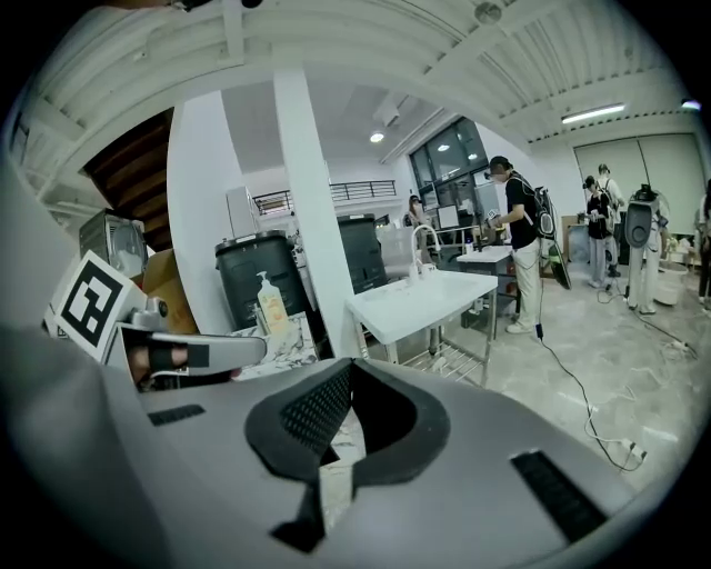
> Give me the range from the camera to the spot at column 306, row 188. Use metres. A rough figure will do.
0.8 meters
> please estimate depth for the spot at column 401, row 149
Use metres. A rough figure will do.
5.8 meters
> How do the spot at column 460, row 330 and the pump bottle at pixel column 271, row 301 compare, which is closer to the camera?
the pump bottle at pixel column 271, row 301
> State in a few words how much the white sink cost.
Can't tell from the photo.
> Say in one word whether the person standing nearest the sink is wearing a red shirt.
No
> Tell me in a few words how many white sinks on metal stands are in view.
One white sink
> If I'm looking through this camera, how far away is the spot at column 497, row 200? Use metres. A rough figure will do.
3.7 meters
